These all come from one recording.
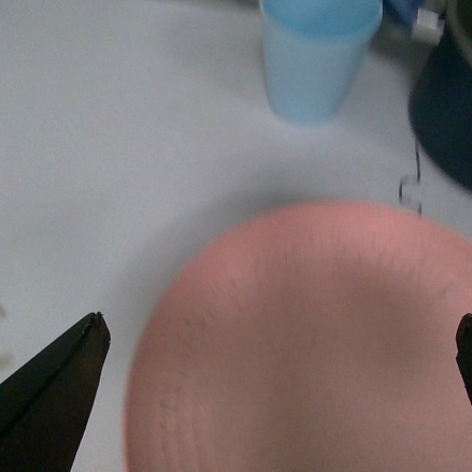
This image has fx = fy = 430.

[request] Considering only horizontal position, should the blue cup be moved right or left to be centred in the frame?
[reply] Left.
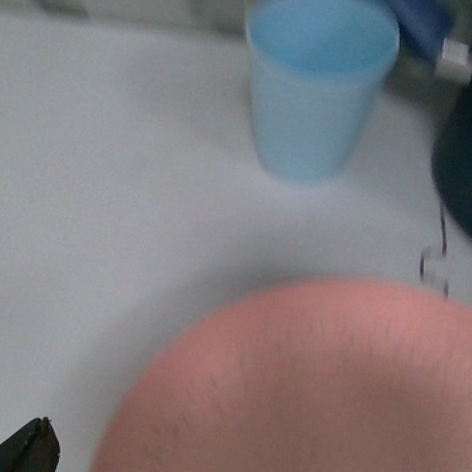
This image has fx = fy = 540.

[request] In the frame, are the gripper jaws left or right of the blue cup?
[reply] Left.
